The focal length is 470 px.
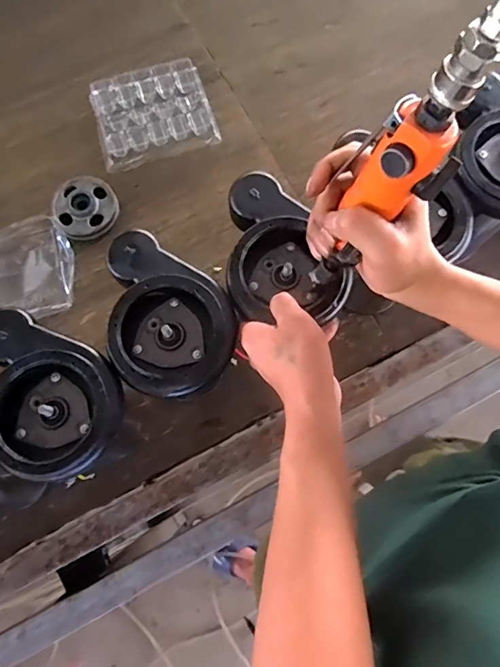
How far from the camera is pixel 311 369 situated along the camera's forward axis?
1.218 ft

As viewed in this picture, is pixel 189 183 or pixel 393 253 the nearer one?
pixel 393 253

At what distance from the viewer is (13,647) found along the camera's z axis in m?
0.531

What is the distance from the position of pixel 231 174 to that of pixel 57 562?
1.858ft

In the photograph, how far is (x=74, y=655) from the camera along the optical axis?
45.42 inches

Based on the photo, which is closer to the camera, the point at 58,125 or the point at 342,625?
the point at 342,625

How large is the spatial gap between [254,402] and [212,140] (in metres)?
0.391

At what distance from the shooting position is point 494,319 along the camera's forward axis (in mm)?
341

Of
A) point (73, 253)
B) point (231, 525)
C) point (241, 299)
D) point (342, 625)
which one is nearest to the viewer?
point (342, 625)

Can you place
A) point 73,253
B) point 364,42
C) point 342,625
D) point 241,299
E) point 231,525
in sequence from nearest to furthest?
point 342,625 → point 241,299 → point 231,525 → point 73,253 → point 364,42

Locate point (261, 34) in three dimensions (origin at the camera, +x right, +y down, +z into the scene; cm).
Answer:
(1.8, -48.9, 76.3)

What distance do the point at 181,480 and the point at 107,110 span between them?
1.798 feet

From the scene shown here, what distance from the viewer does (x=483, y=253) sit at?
67.0 centimetres

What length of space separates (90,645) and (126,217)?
1.092m

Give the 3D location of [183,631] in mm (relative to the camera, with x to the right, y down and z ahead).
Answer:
(-180, 800, 1253)

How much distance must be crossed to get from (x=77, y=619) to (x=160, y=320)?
36.0cm

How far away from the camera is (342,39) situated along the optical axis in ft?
2.460

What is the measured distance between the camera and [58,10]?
79.6cm

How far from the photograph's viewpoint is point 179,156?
68.9cm

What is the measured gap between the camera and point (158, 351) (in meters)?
0.448

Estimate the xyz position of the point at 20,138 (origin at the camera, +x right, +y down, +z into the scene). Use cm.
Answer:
(-37.4, -31.7, 75.9)

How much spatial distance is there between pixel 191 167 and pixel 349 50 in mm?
322

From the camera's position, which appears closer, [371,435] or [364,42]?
[371,435]
